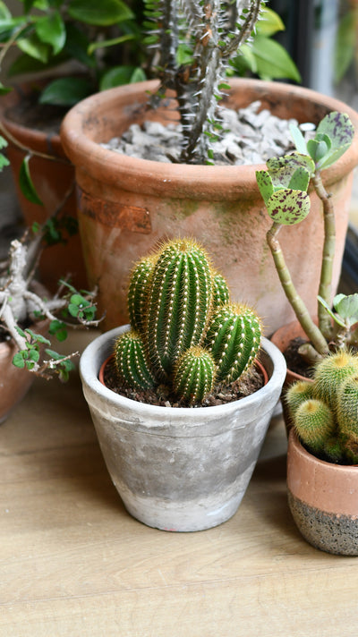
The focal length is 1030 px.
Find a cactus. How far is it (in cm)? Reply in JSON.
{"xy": [184, 325], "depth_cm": 65.6}
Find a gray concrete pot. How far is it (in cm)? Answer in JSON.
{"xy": [180, 445], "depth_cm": 64.2}
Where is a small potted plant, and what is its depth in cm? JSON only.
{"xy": [182, 392], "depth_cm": 65.9}
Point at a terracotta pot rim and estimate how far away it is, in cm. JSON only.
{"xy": [111, 356], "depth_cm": 71.0}
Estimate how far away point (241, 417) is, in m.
0.645
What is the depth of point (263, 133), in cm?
82.6
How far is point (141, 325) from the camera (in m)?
0.694
